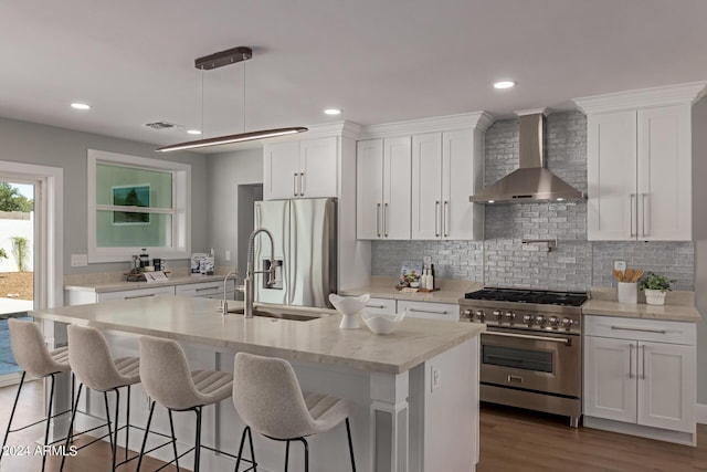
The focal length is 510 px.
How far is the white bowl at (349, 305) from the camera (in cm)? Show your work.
Edges: (328, 299), (369, 299)
Actual size ~ 21.6 cm
Apparent size = 369 - 328 = 41 px
Depth = focal length * actual size / apparent size = 510 * 21.6 / 41 = 268.7 cm
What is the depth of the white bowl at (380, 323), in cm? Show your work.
Edges: (361, 317), (405, 316)
Actual size ~ 21.4 cm
Apparent size = sqrt((405 - 361)**2 + (317 - 316)**2) = 44 px
Depth = focal length * actual size / apparent size = 510 * 21.4 / 44 = 248.0 cm
